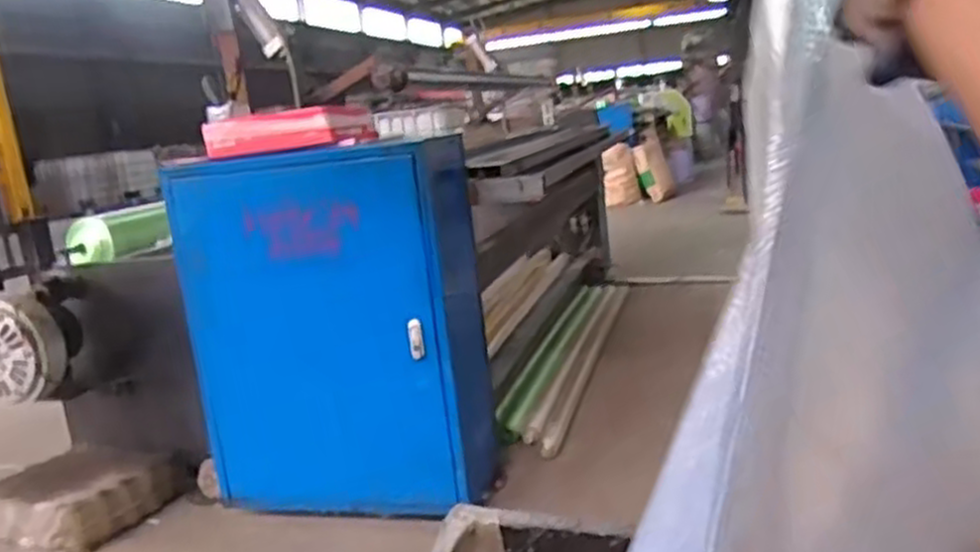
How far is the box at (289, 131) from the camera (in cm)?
180.1
